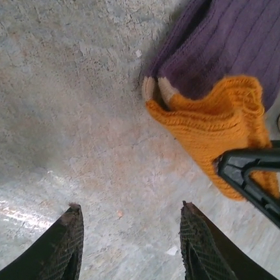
[request] Determine the left-right offset of the purple sock @ (x=253, y=31) from the fingertips.
[reply] right 71 mm
[request] Operator question: how far should I jog the arm left/right and up/down to center on the orange cuff @ (x=217, y=129)?
[reply] right 36 mm, up 24 mm
[request] Estimate how far from the lens the orange cuff @ (x=217, y=129) is.
[reply] about 106 mm
[request] From the camera, how far is the purple sock @ (x=253, y=31)?
[reply] about 147 mm
